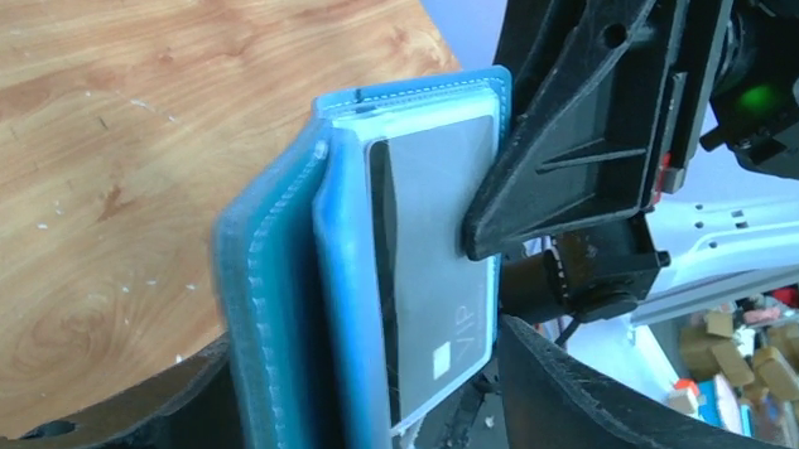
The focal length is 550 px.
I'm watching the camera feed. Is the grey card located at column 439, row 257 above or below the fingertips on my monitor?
above
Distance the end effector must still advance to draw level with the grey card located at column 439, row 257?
approx. 2.1 cm
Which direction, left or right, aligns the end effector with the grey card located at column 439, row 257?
right
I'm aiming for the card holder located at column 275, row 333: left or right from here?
left
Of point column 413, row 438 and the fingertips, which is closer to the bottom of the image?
point column 413, row 438
